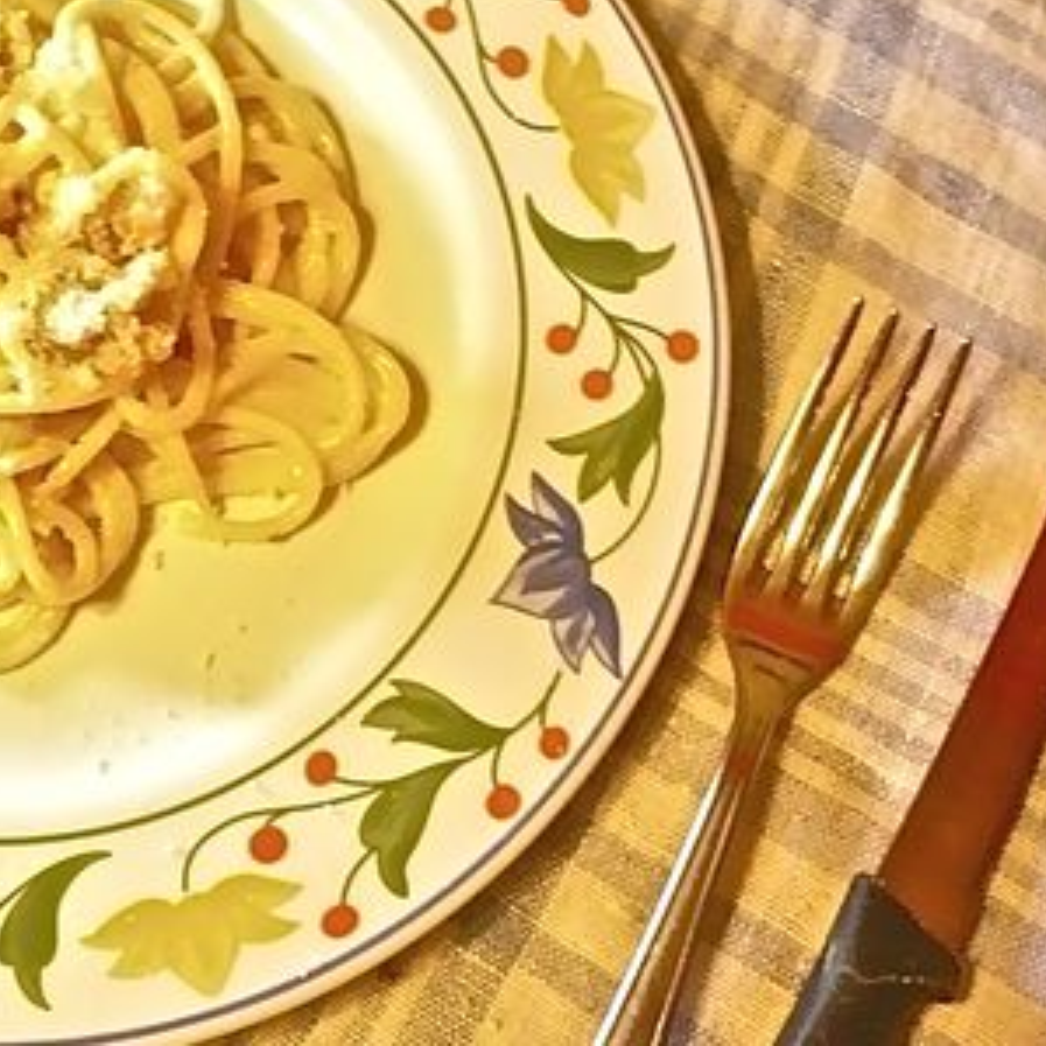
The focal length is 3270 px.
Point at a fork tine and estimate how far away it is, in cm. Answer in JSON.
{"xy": [785, 456], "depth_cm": 59.8}
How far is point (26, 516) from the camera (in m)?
0.603
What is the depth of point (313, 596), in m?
0.592
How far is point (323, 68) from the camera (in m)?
0.635
